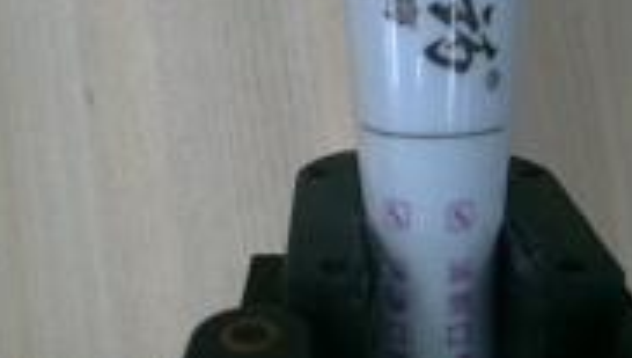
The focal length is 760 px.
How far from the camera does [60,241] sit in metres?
0.175

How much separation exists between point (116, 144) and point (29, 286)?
0.038 meters

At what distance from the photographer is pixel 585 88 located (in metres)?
0.159

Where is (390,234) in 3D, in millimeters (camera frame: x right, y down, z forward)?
(7, 5, 70)

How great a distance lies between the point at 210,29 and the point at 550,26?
75 millimetres

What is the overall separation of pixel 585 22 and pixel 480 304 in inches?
4.21

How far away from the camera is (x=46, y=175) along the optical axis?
0.175 metres

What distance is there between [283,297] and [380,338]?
0.011m

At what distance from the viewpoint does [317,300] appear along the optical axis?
67 millimetres

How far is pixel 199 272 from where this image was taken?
17.1cm

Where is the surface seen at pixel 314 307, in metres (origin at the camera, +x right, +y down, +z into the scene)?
(0.000, 0.011, 0.067)

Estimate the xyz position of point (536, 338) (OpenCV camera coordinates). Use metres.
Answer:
(0.019, 0.014, 0.066)

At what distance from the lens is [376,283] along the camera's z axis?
7.2cm

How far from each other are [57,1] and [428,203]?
5.27 inches

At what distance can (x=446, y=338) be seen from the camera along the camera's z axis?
7.1 cm

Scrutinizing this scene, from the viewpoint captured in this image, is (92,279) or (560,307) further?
(92,279)

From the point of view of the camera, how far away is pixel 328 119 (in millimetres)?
167

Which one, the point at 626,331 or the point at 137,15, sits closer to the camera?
the point at 626,331

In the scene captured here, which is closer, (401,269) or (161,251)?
(401,269)

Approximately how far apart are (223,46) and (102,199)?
44 mm

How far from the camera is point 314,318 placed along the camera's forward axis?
0.067 meters
